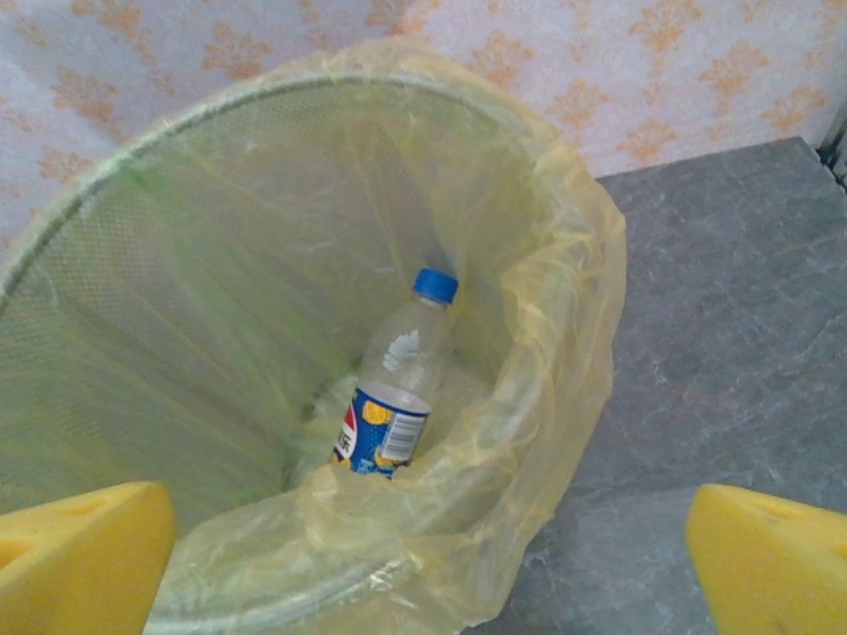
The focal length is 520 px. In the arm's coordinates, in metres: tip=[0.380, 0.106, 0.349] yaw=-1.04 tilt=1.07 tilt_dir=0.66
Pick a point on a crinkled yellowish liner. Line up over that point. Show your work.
Crinkled yellowish liner: at (569, 304)
Going straight down, the gripper lands at: (476, 555)
Error right in the image: about 0.035 m
Error up in the image: about 0.069 m
Image right, in the arm's axes = (cos(yaw), sin(yaw)) = (cos(-1.04), sin(-1.04)) = (0.506, -0.862)
Image up, in the arm's axes = (-sin(yaw), cos(yaw)) = (0.862, 0.506)
Move = error right * image right + error up * image up = 0.035 * (0.506, -0.862) + 0.069 * (0.862, 0.506) = (0.077, 0.005) m
Target = tip + move = (0.380, 0.106) + (0.077, 0.005) = (0.457, 0.111) m
Length of the move = sqrt(0.077^2 + 0.005^2) = 0.077 m
Already lined up (within 0.02 m)? 0.077 >= 0.02, so no
